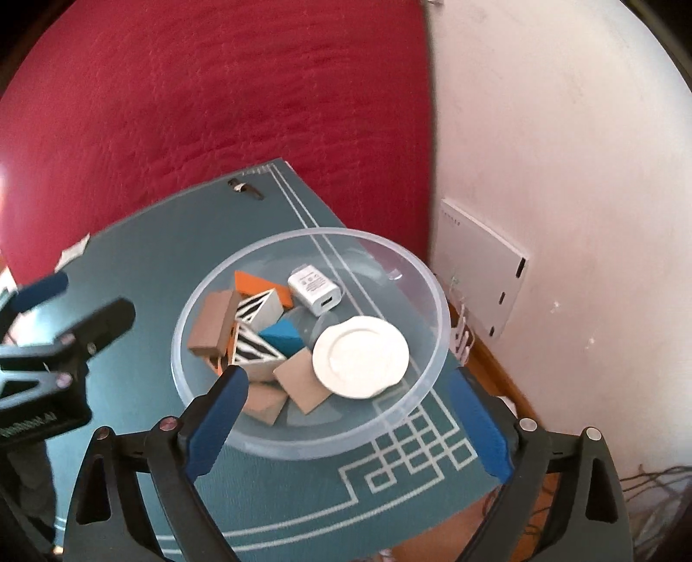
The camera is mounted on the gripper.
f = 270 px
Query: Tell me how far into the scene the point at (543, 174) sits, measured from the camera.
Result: approximately 46.2 centimeters
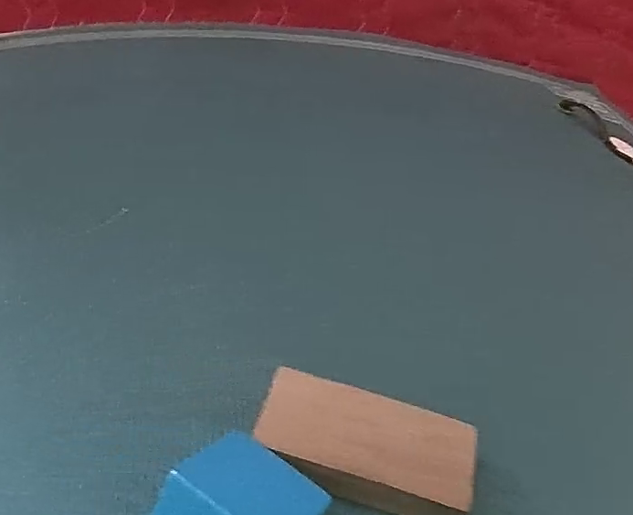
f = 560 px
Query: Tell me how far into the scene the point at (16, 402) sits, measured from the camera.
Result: approximately 13.7 centimeters
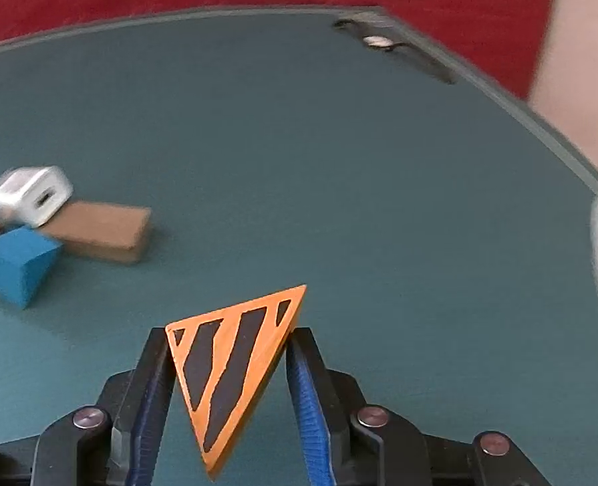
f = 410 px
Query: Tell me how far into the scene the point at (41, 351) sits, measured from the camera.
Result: approximately 15.4 centimeters
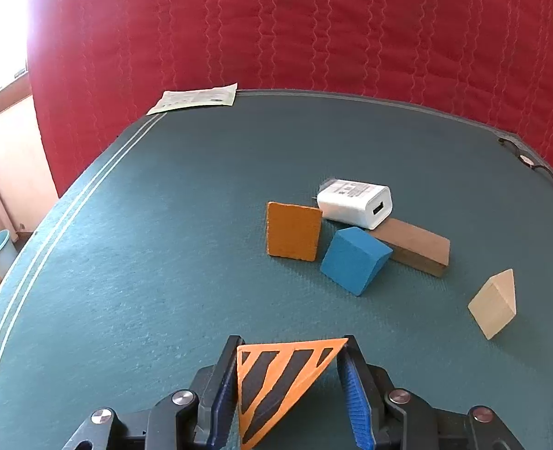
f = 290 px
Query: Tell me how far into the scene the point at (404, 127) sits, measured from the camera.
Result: approximately 37.4 centimeters
